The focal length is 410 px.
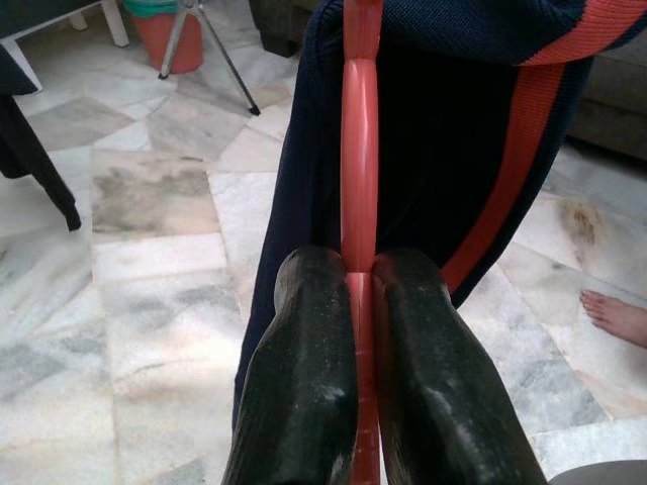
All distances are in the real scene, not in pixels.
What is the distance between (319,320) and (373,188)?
41 mm

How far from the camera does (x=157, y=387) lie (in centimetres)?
78.4

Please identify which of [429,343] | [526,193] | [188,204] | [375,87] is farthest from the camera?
[188,204]

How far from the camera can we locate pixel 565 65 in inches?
4.09

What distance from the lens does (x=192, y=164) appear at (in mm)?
1169

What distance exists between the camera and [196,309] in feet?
2.920

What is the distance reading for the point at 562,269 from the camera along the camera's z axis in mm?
1023

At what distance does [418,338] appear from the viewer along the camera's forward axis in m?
0.061

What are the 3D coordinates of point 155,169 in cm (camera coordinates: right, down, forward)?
(-49.1, -20.1, 115.0)

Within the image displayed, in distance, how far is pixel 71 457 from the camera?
2.312 ft

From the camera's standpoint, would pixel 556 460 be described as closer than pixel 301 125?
No

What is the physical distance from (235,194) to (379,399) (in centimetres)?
107.3

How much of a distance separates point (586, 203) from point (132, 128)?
1.388 metres

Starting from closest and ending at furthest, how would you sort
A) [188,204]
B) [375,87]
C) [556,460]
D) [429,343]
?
[429,343] → [375,87] → [556,460] → [188,204]

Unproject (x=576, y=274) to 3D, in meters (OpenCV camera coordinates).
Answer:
(0.626, 0.087, 1.013)

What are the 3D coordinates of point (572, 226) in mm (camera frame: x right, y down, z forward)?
(680, -36, 1120)

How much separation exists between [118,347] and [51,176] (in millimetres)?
397

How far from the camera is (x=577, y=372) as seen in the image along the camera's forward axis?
85.0 cm

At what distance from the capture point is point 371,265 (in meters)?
0.092

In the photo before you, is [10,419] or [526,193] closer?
[526,193]

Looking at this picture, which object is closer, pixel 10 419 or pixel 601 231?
pixel 10 419

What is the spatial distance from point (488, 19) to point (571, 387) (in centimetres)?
94.1

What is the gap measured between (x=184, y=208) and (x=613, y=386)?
106.7cm
